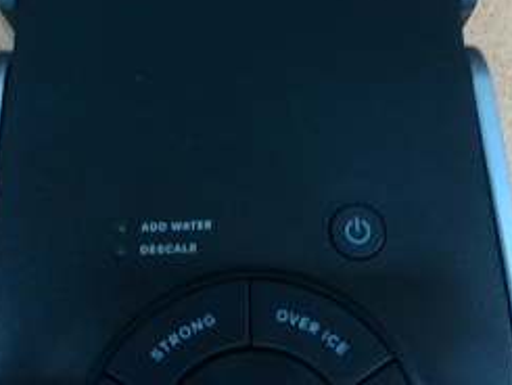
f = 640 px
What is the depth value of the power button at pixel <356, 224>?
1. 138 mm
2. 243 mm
1
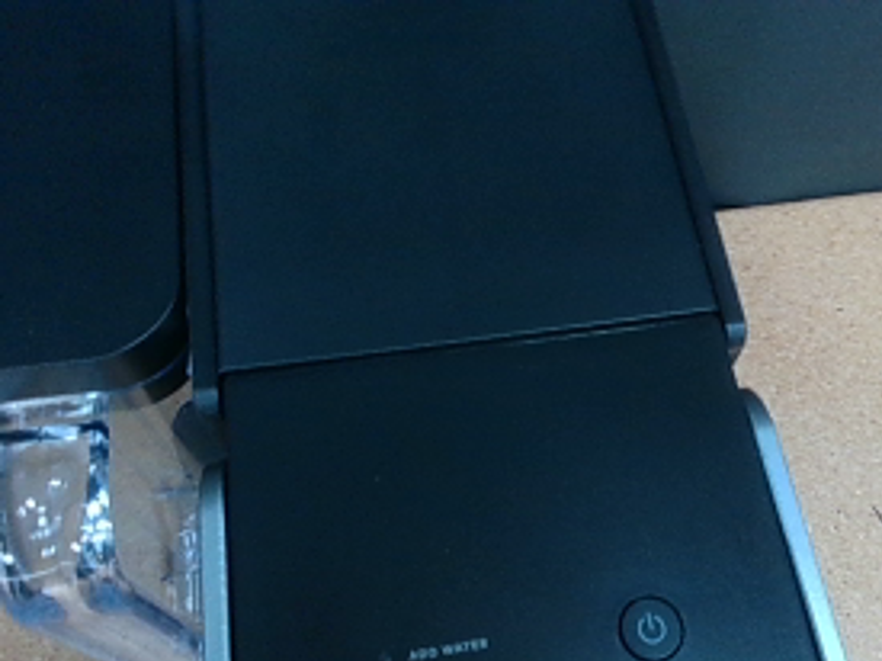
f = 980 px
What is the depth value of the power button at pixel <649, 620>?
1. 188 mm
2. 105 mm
1
